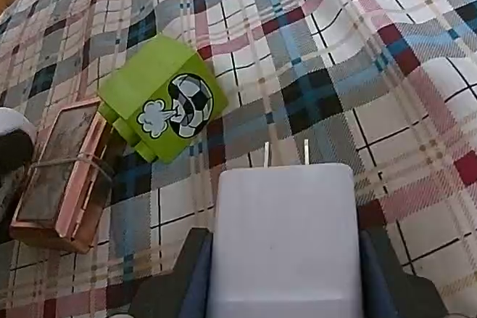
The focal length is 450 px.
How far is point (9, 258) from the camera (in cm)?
17.6
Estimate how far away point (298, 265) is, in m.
0.10
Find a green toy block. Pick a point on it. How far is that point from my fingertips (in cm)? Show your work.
Where the fingertips would meet: at (286, 247), depth ≈ 12.9 cm
Green toy block: at (163, 98), depth ≈ 16.3 cm
Ahead = object depth - fingertip depth = 16.3 - 12.9 = 3.4 cm
Right of the fingertips ≈ -4.6 cm
Down from the fingertips ≈ -4.6 cm
Distance = √(ahead² + right² + down²) = √(3.4² + (-4.6)² + (-4.6)²) = 7.3 cm
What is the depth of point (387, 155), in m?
0.14
